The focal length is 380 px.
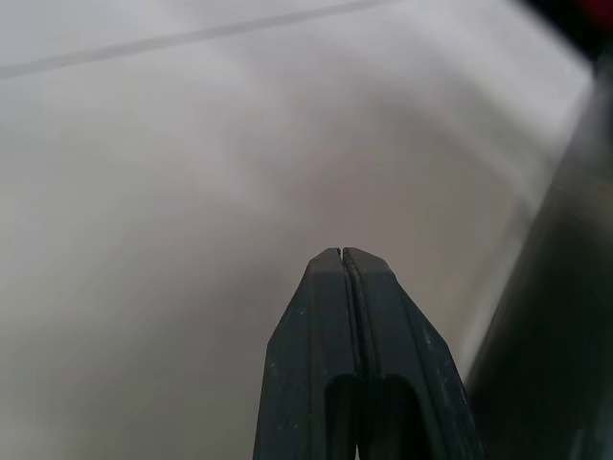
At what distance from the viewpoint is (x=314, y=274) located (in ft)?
0.243

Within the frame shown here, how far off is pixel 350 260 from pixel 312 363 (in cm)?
2.7

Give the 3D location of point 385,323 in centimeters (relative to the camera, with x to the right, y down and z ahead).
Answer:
(1.4, 1.6, 6.5)

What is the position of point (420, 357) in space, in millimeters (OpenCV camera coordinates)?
(18, 20, 61)

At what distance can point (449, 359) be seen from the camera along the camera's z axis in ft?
0.203

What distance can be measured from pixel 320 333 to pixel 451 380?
0.071 ft

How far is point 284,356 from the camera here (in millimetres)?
61

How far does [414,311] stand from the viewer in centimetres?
6.7

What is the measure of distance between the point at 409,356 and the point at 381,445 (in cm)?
1.6

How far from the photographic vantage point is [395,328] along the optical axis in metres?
0.064

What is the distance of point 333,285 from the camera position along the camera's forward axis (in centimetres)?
7.1

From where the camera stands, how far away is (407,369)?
2.33 inches

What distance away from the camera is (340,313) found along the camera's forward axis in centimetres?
6.6

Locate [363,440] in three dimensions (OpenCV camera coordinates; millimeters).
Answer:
(10, 35, 64)

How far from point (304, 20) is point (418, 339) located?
0.204 m

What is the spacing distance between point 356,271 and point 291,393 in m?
0.027

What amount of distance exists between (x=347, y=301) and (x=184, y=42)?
0.155 metres

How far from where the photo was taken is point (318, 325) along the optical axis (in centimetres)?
6.5
